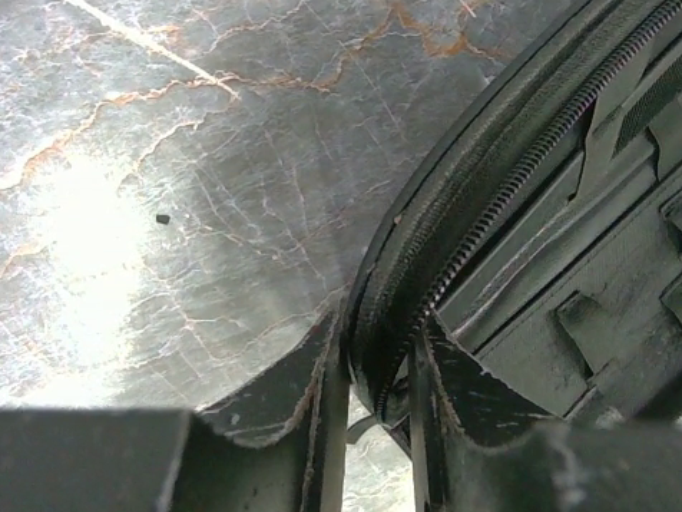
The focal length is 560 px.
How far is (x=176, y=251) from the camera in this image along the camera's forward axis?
0.191 m

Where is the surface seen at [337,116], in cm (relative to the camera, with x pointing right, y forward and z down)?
(-0.1, 19.3, -4.8)

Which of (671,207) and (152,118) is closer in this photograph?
(152,118)

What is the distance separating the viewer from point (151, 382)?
0.199m

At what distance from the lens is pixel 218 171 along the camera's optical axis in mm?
189

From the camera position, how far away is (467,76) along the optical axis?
20.1cm

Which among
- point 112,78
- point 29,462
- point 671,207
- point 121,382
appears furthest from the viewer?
point 671,207

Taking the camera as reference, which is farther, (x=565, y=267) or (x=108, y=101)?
(x=565, y=267)

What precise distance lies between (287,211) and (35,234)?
0.078 m

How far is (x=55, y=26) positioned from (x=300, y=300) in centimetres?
11.4

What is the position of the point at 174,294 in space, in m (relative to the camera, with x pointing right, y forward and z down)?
(-0.056, 0.194, 0.013)

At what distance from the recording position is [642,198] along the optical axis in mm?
217

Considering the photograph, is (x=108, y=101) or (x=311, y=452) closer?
(x=311, y=452)

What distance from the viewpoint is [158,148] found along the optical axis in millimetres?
183

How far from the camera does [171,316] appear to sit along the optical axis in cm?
19.6

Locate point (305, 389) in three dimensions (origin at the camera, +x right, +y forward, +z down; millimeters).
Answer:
(-6, 92, 21)

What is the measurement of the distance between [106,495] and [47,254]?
0.167 meters

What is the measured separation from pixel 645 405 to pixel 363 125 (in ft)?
0.601

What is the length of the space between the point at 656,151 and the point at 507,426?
18.5 centimetres

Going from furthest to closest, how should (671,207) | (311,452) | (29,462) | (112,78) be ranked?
(671,207) → (112,78) → (311,452) → (29,462)

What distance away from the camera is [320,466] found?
0.104 m

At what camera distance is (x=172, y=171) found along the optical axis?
0.185 meters

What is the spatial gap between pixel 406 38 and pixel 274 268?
0.093 m
